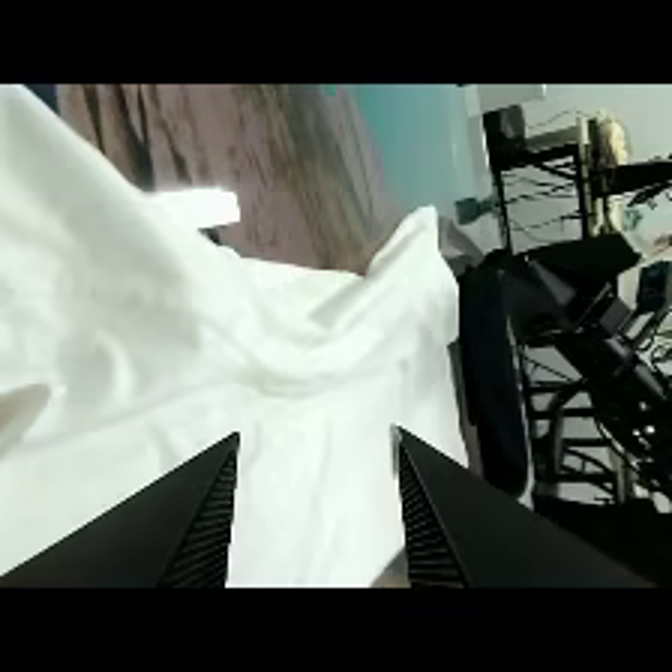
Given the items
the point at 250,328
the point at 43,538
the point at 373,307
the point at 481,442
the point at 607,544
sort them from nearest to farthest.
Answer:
the point at 43,538, the point at 250,328, the point at 373,307, the point at 481,442, the point at 607,544

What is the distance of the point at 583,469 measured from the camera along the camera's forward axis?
9.508ft

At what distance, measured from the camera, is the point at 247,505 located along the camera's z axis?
1.390 feet

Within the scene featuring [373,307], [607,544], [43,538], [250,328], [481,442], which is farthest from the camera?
[607,544]

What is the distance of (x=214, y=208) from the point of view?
1.404ft

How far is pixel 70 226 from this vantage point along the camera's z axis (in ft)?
1.05

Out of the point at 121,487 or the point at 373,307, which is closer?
the point at 121,487

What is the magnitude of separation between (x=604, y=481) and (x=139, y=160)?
2679 millimetres

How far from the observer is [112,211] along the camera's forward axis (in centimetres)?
33.9

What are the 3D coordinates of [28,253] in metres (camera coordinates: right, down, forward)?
(-0.119, -0.039, 0.300)

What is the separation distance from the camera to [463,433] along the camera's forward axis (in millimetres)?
868

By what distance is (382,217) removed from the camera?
67.7cm

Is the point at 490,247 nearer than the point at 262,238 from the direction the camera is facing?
No

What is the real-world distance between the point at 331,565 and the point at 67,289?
11.64 inches

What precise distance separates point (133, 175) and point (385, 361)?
0.33 metres

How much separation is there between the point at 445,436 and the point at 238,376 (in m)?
0.41

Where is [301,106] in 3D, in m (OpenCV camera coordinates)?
(-0.009, -0.183, 0.547)

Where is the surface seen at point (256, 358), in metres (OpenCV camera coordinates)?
(-0.035, 0.007, 0.443)

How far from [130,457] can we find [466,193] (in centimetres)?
73.3

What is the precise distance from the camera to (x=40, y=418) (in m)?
0.30

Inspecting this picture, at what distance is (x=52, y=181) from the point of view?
313mm

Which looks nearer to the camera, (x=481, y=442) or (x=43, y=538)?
(x=43, y=538)

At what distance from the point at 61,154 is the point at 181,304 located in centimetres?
9.8
